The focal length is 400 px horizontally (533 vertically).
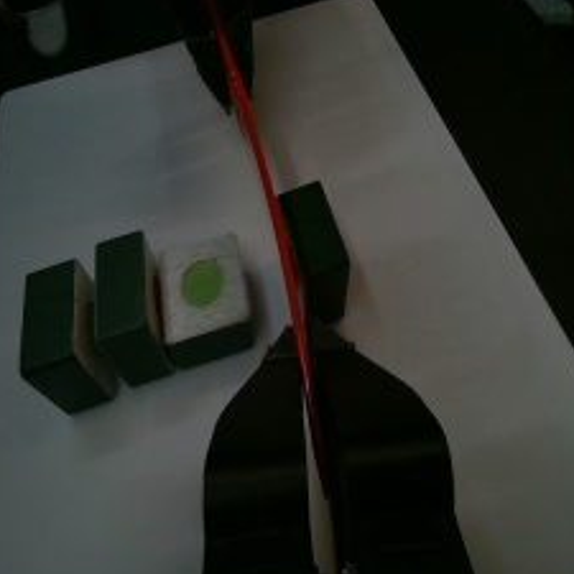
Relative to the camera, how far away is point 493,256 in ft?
0.67

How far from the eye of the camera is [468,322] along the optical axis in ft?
0.62

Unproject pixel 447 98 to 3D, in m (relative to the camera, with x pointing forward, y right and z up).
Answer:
(0.261, 0.109, 0.096)

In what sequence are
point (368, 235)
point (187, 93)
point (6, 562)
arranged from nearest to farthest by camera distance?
point (6, 562) < point (368, 235) < point (187, 93)

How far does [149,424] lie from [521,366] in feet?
0.56

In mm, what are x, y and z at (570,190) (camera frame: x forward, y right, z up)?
(220, 165, 42)

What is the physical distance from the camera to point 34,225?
0.23 m

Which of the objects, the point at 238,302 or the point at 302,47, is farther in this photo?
the point at 302,47

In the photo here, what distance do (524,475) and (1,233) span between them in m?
0.29

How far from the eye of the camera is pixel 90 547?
0.526 feet

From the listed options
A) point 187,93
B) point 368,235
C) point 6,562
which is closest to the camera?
point 6,562

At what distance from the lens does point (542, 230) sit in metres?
0.21

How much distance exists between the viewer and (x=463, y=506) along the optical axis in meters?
0.16

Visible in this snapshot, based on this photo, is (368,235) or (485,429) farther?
(368,235)

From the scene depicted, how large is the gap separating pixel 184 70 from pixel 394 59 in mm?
151

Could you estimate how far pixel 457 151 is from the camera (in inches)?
9.31

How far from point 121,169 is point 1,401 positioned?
0.12 meters

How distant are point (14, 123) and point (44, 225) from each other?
8.4cm

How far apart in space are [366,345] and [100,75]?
24.5 centimetres

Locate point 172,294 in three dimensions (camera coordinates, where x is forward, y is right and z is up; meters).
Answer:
(0.175, -0.050, -0.002)

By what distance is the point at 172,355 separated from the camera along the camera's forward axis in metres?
0.18

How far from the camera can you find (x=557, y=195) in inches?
8.63
